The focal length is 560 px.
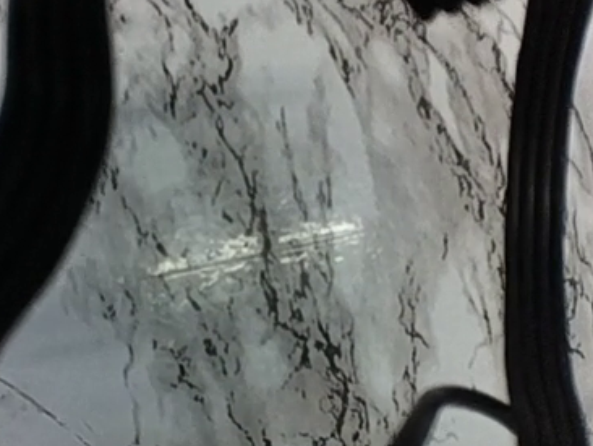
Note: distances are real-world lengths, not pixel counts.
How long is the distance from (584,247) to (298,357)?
82mm

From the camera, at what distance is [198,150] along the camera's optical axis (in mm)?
100

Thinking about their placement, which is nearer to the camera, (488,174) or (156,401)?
(156,401)

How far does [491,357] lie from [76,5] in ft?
0.371

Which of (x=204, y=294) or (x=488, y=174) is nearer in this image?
(x=204, y=294)

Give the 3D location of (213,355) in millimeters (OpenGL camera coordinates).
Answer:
(-15, -24, -98)

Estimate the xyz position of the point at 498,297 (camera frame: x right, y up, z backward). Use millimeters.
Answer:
(46, -16, -121)

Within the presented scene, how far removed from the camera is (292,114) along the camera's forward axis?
0.107 metres

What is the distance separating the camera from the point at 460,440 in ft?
0.377

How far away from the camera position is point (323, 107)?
109 millimetres

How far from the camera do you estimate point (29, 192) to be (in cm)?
8.8

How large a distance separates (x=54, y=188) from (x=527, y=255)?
10.3cm

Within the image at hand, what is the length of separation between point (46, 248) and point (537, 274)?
0.107 metres

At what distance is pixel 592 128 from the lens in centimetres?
13.7

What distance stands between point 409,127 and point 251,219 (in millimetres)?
40

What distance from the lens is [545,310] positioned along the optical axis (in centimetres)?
12.6

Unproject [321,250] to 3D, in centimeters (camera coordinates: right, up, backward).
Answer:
(0.5, -0.5, -10.6)

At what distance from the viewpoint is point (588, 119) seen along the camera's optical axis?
13.7 centimetres

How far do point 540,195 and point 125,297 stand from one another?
0.321 ft

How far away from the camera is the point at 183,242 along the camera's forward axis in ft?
0.320

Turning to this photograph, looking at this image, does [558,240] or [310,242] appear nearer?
[310,242]
